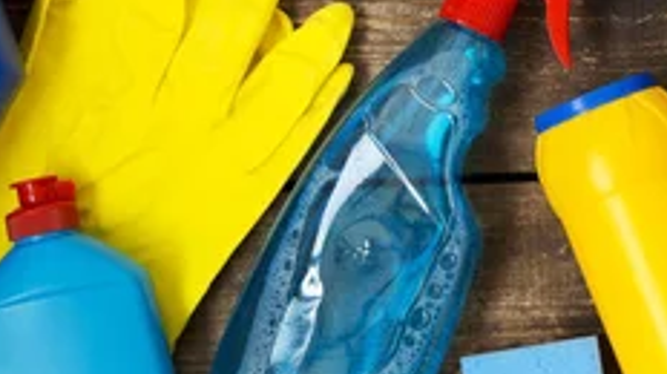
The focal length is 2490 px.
Can u tell how long the blue bottle cap at (593, 99) is
In inches, please.
Around 2.1 inches long.
